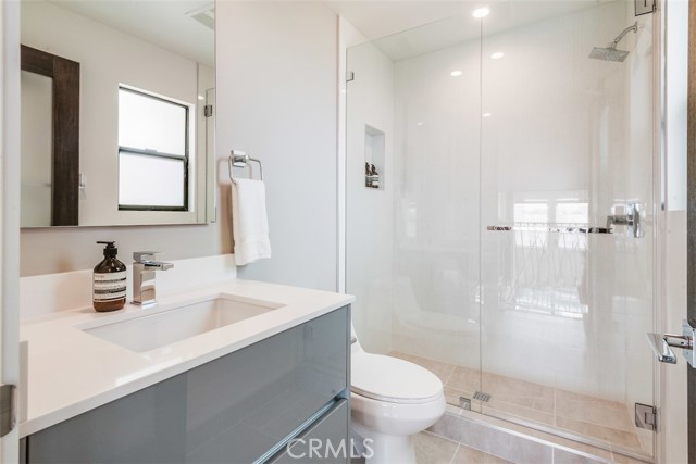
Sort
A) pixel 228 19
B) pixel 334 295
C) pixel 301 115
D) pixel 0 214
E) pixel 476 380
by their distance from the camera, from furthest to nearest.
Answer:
pixel 476 380 > pixel 301 115 > pixel 228 19 > pixel 334 295 > pixel 0 214

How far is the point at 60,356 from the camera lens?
64cm

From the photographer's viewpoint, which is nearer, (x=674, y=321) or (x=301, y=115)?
(x=674, y=321)

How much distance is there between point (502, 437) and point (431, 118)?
1950 millimetres

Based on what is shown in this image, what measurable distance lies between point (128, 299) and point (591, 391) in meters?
2.39

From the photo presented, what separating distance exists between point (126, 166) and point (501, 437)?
1954 mm

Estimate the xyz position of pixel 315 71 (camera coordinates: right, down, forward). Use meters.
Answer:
(-0.18, -0.90, 1.90)

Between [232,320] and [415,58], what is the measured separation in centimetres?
215

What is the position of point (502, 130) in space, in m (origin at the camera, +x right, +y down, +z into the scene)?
(1.00, -0.65, 2.17)

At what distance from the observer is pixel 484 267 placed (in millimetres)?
2240

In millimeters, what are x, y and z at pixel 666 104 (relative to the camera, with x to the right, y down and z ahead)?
(1189, -476, 1264)

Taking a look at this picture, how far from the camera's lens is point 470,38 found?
7.10 feet

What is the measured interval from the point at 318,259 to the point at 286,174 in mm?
527

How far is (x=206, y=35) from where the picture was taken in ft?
4.18

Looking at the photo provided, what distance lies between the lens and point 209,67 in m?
1.28

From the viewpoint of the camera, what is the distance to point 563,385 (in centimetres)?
204

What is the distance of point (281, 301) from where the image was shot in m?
1.06

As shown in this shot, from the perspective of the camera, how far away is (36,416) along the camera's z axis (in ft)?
1.46

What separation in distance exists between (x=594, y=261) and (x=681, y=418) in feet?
3.13

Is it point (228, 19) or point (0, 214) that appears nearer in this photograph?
point (0, 214)

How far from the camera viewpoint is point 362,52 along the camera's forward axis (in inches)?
89.2

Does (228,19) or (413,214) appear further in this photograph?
(413,214)

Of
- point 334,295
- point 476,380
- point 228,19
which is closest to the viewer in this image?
point 334,295
